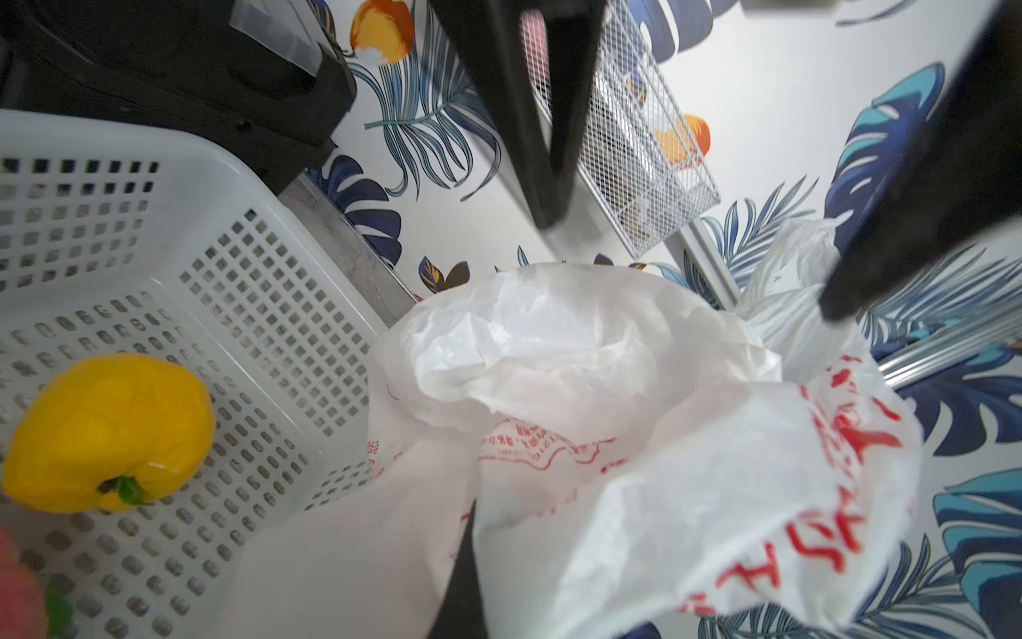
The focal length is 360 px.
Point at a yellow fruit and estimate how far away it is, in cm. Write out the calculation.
Location: (105, 432)
Edge pixels: (105, 355), (111, 511)
Span in the image = sqrt((111 - 105)^2 + (511 - 355)^2) = 156 px
Physical span ≈ 7.6 cm
Distance from the camera = focal length * physical span / span in the image = 360 * 7.6 / 156 = 17.5 cm
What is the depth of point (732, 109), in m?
0.46
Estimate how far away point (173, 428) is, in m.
0.18
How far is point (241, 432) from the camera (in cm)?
27.0
